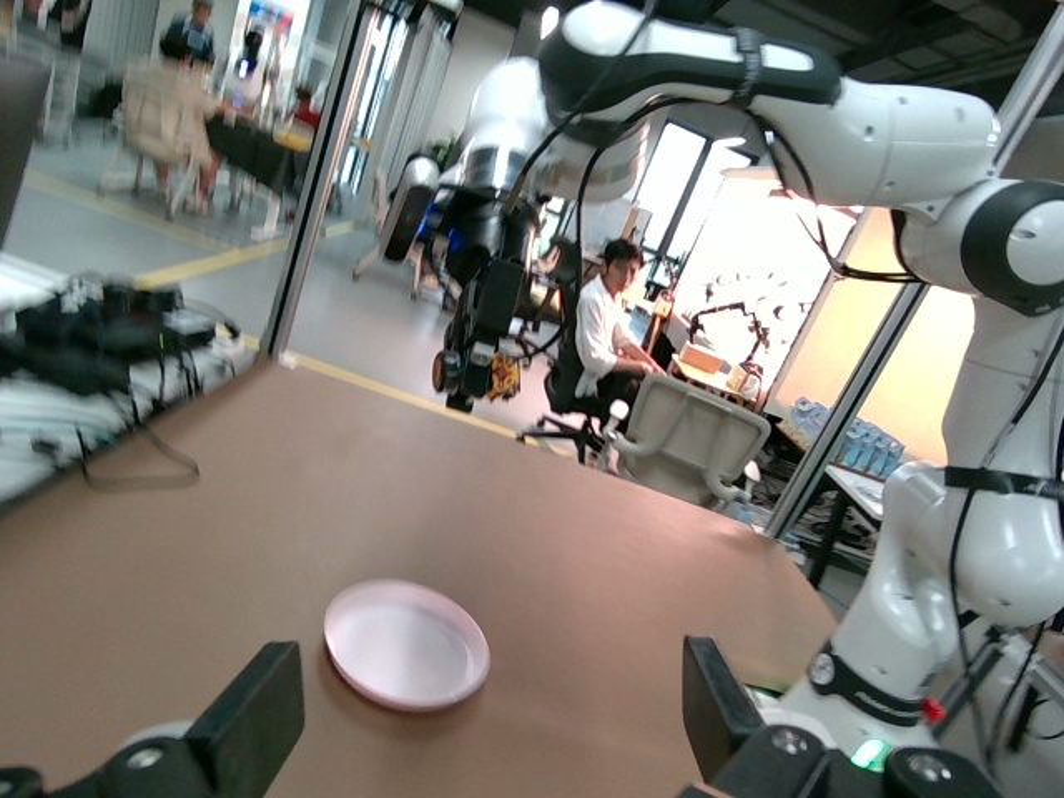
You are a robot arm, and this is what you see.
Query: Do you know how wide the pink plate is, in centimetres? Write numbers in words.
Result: eighteen centimetres
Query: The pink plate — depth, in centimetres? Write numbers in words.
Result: seventy-two centimetres
